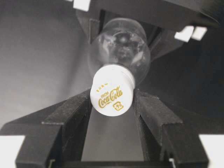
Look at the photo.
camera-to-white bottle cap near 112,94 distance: 14.0 cm
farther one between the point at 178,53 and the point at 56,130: the point at 178,53
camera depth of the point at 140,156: 38.7 cm
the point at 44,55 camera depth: 33.7 cm
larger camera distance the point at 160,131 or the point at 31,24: the point at 31,24
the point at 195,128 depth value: 8.3 cm
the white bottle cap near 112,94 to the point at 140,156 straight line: 27.7 cm
